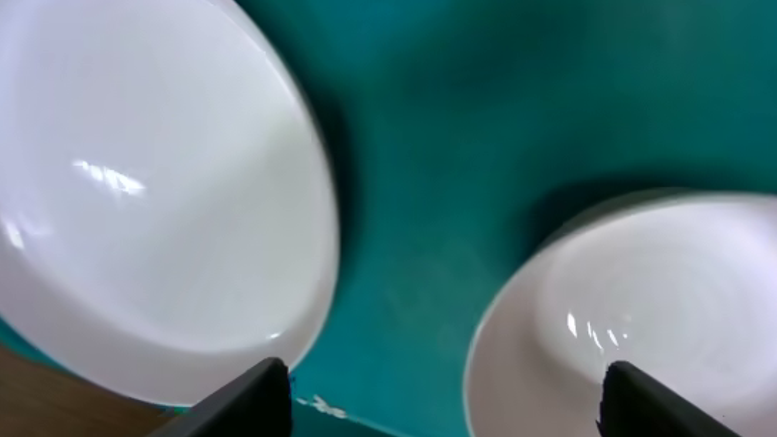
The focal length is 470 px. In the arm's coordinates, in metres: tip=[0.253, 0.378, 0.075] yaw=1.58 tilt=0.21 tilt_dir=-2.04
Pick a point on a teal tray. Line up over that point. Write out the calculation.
Teal tray: at (463, 103)
Going straight down, the gripper lands at: (485, 245)
Gap right in the image ≈ -0.009 m
Gap up in the image ≈ 0.049 m
Image right, in the arm's axes = (cos(yaw), sin(yaw)) = (cos(1.58), sin(1.58)) = (-0.009, 1.000)
Image up, in the arm's axes = (-sin(yaw), cos(yaw)) = (-1.000, -0.009)
Move = gap right × image right + gap up × image up = -0.009 × (-0.009, 1.000) + 0.049 × (-1.000, -0.009) = (-0.049, -0.009) m
Goal = tip + move = (0.253, 0.378) + (-0.049, -0.009) = (0.204, 0.369) m
Length of the move = √((-0.049)² + (-0.009)²) = 0.050 m
Lined up before moving (within 0.02 m)? 0.050 ≥ 0.02, so no
